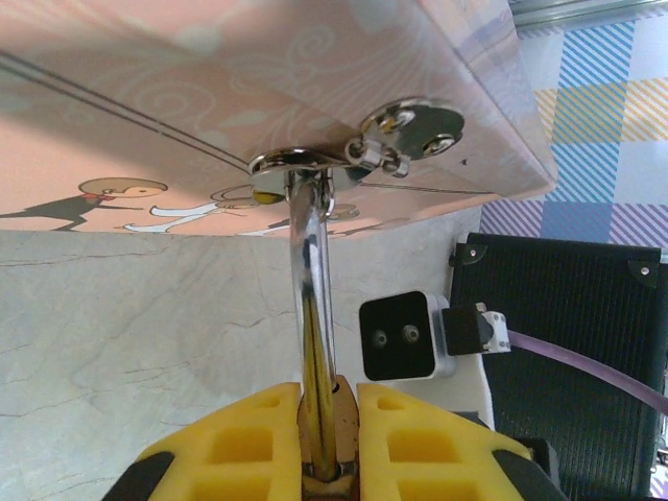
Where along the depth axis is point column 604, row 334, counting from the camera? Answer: 15.4 in.
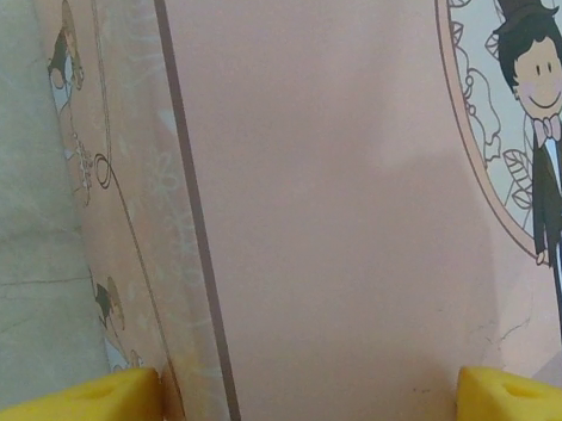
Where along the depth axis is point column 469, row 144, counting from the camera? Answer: 3.9 in.
